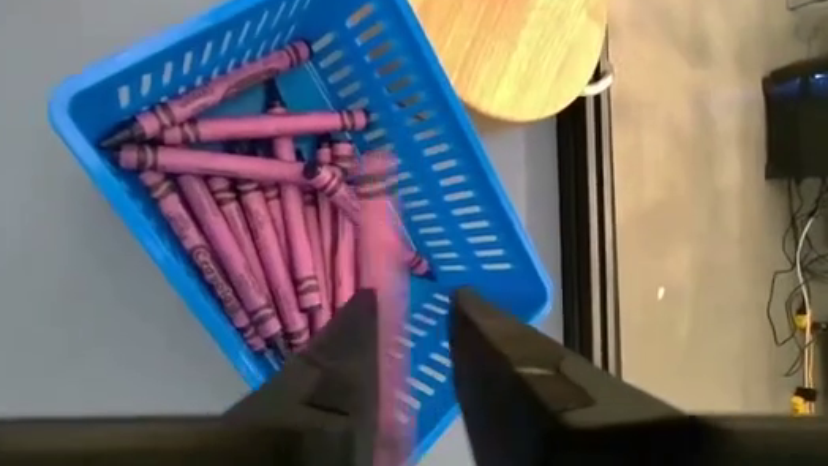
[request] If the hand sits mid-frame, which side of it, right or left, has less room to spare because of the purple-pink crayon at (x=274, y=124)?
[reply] left
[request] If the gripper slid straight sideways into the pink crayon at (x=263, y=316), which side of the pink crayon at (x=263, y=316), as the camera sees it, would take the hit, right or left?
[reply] right
